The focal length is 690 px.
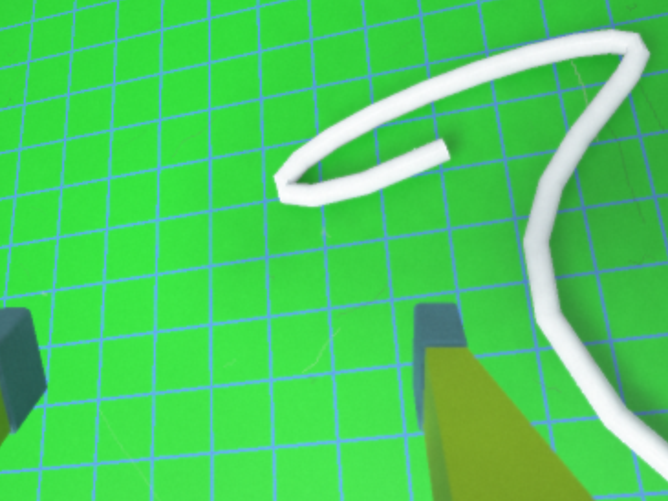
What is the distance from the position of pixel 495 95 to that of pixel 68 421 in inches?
5.92

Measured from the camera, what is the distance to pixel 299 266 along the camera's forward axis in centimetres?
19.3

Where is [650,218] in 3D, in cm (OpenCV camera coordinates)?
(7.8, -0.8, 17.1)

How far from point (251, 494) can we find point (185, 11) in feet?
0.51

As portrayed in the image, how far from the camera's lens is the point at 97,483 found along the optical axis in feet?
0.62

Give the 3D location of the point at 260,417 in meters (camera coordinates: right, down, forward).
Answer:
(-0.019, 0.044, 0.182)

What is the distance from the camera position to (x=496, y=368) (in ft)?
0.56

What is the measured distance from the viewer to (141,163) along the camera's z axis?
0.22 meters

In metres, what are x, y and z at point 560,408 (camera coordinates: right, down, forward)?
(0.053, 0.037, 0.163)

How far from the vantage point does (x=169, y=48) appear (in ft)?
0.75

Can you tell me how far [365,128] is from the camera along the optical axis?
0.20 m

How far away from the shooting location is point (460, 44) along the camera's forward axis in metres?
0.20

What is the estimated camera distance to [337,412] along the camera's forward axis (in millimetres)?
177

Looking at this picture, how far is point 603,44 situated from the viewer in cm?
18.2
